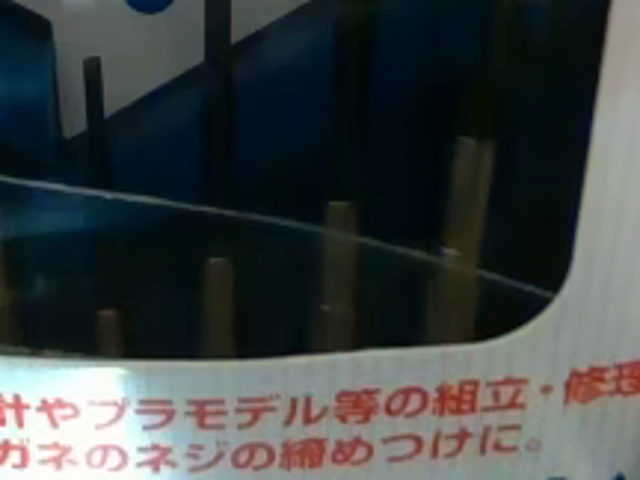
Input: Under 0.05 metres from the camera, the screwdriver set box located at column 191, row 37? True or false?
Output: false
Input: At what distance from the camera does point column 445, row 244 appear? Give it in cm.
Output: 6.9 centimetres
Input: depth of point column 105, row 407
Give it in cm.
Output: 6.7 centimetres
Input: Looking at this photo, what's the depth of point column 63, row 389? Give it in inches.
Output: 2.6 inches
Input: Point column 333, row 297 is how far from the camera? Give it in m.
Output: 0.068 metres
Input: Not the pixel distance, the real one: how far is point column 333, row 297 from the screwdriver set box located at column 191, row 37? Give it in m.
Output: 0.021 metres
